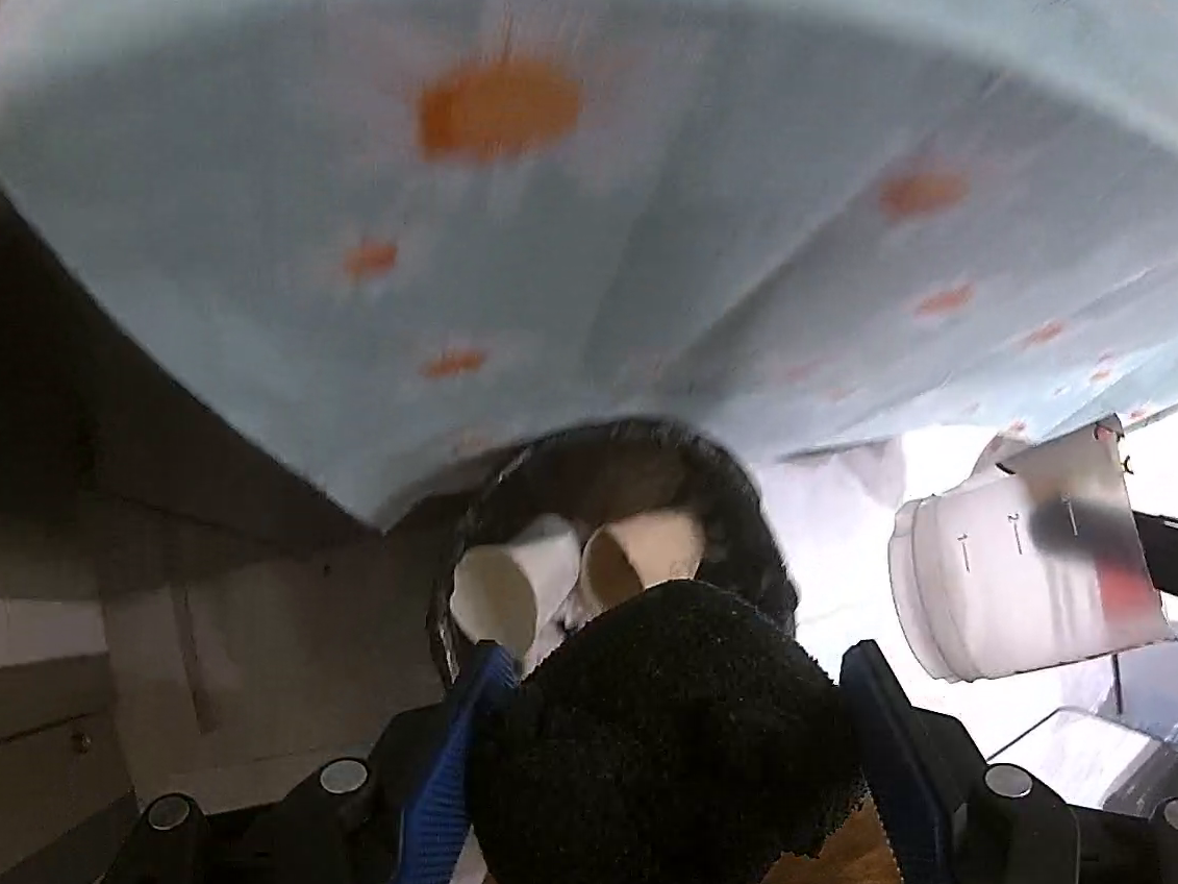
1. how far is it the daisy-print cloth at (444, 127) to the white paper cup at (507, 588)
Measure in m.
0.329
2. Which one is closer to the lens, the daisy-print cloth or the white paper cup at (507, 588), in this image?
daisy-print cloth
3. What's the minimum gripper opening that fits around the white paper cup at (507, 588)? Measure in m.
0.067
